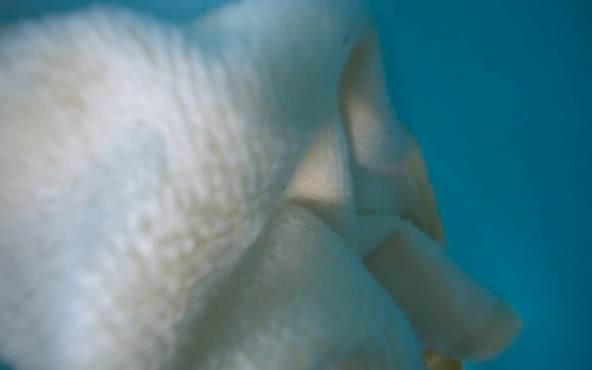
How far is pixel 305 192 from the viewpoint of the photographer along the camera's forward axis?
0.072 m

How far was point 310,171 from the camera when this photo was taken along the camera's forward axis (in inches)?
2.82

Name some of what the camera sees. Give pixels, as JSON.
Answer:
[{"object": "cloth", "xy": [192, 192]}, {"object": "blue inner wall", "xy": [513, 128]}]
